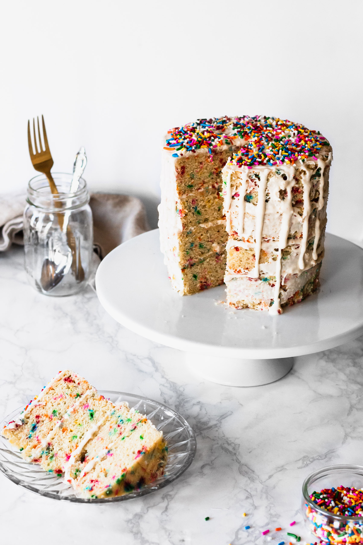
distance camera to the gold fork at (46, 167):
92.5cm
camera-to-clear glass mason jar at (58, 236) distance:
93.2cm
real distance the clear glass mason jar at (58, 236) to the gold fork at (46, 167):
7.3cm
extra camera distance the spot at (147, 136) compared to the spot at (0, 379):
19.5cm
